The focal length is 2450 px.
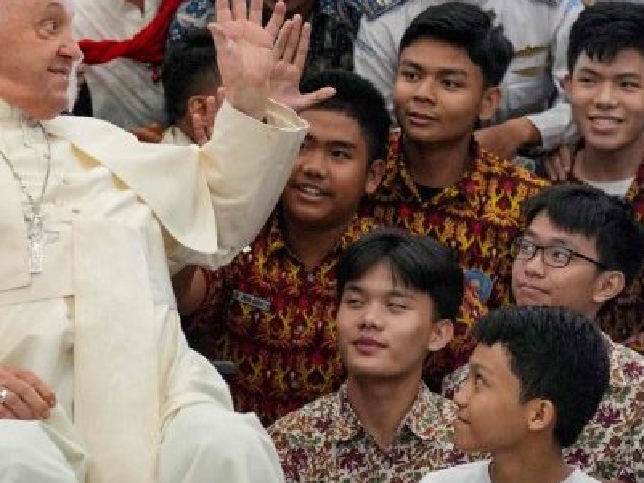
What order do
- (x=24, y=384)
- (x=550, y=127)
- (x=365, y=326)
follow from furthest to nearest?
(x=550, y=127) → (x=365, y=326) → (x=24, y=384)

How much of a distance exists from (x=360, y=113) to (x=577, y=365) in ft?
3.74

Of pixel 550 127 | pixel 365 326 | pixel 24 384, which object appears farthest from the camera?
pixel 550 127

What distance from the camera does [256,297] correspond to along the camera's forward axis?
6.22 meters

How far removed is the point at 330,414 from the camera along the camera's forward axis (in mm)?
5897

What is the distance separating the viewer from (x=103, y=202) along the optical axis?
5.50 meters

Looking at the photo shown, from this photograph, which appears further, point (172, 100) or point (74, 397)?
point (172, 100)

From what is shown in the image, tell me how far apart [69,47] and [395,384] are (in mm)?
1142

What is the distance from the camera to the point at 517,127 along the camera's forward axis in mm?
6942

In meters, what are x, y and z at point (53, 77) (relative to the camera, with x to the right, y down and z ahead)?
(-0.60, -0.37, 5.49)

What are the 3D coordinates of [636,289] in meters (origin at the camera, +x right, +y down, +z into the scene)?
(0.85, 0.13, 6.62)

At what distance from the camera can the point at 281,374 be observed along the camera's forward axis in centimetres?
621

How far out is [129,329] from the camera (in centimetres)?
526

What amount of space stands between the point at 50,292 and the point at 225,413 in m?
0.50

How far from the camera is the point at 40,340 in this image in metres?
5.23

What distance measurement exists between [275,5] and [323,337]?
2.82 feet

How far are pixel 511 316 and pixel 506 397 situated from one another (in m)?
0.21

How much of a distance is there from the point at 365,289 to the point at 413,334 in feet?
0.52

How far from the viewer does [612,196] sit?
6.38m

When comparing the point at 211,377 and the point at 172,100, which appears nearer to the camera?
the point at 211,377

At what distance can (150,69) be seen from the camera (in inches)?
277

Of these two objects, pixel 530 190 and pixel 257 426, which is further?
pixel 530 190

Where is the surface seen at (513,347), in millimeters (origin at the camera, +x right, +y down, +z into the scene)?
(431, 239, 5543)
